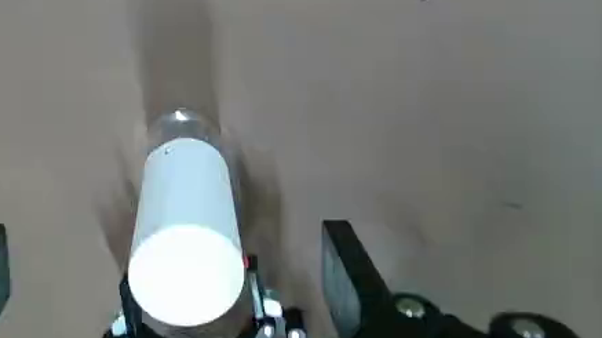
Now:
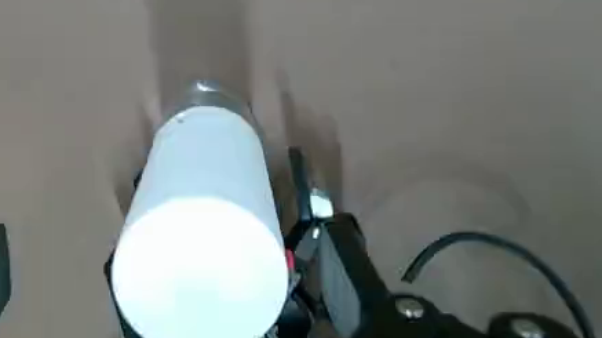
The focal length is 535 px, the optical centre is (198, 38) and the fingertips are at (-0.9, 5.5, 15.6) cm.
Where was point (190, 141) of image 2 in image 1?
[176, 174]
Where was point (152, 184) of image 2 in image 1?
[150, 209]
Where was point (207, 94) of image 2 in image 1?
[184, 122]
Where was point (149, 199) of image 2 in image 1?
[149, 224]
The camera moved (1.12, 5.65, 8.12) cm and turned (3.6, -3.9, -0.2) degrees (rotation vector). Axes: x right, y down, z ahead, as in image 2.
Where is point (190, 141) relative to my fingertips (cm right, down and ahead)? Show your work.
Same point in image 1: (176, 174)
Lens distortion: small
With the camera's turn undone = (176, 174) rotated by (-3.6, 3.9, 0.2) degrees = (212, 210)
Parallax in y = 210 - 141 = 69 px
Pixels from centre = 210 - 38 = 172 px
Depth = (focal length * move down - pixels from centre * move ahead) / parallax = (535 * 5.65 - 172 * 8.12) / 69 = (3022.75 - 1396.64) / 69 = 1626.11 / 69 = 23.6 cm
Right of the camera = (x - centre x) * depth / focal length = (190 - 198) * 23.6 / 535 = -0.4 cm
Down from the camera = (y - centre y) * depth / focal length = (141 - 38) * 23.6 / 535 = 4.5 cm
Offset = (right, down, depth) - fingertips = (-0.4, 4.5, 23.6) - (-0.9, 5.5, 15.6) = (0.5, -1.0, 8.0) cm
Would closing now pinch that exact spot? no
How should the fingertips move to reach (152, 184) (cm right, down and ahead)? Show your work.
Same point in image 1: (150, 209)
Lens distortion: small
With the camera's turn undone = (150, 209) rotated by (-3.6, 3.9, 0.2) degrees = (185, 246)
Parallax in y = 246 - 184 = 62 px
Pixels from centre = 246 - 38 = 208 px
Depth = (focal length * move down - pixels from centre * move ahead) / parallax = (535 * 5.65 - 208 * 8.12) / 62 = (3022.75 - 1688.96) / 62 = 1333.79 / 62 = 21.5 cm
Right of the camera = (x - centre x) * depth / focal length = (152 - 198) * 21.5 / 535 = -1.8 cm
Down from the camera = (y - centre y) * depth / focal length = (184 - 38) * 21.5 / 535 = 5.9 cm
Offset = (right, down, depth) - fingertips = (-1.8, 5.9, 21.5) - (-0.9, 5.5, 15.6) = (-0.9, 0.4, 5.9) cm
Would closing now pinch that exact spot? no
